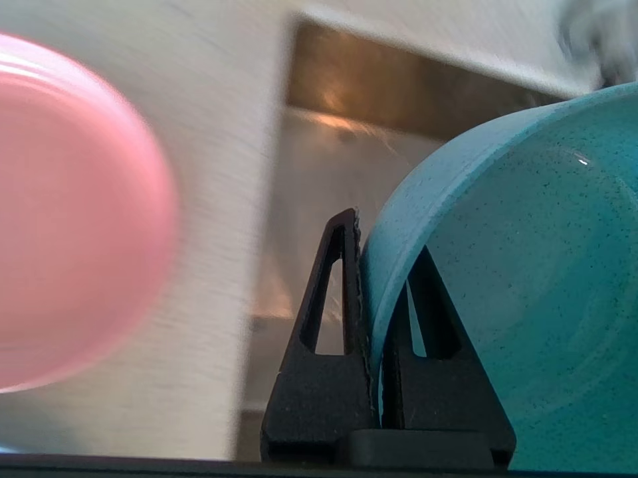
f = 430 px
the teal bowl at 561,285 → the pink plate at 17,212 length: 30 cm
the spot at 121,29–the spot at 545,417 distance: 33 cm
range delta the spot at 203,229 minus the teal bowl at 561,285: 15 cm
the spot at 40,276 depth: 27 cm
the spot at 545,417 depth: 15 cm
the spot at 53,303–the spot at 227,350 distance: 12 cm
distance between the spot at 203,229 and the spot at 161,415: 13 cm
